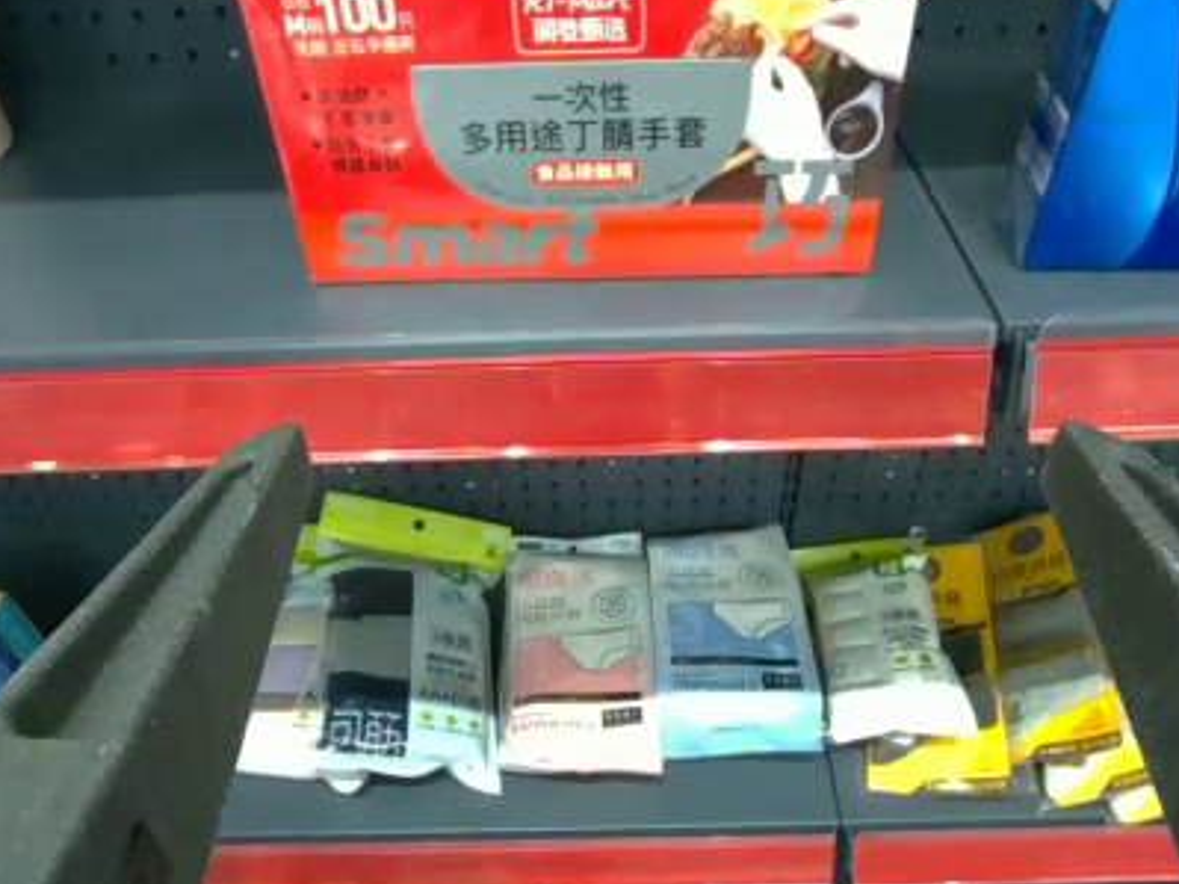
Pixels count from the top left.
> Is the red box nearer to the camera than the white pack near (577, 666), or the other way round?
The red box, I think.
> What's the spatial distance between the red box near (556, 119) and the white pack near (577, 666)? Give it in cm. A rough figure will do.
My estimate is 47 centimetres.
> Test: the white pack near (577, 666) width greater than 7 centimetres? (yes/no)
Yes.
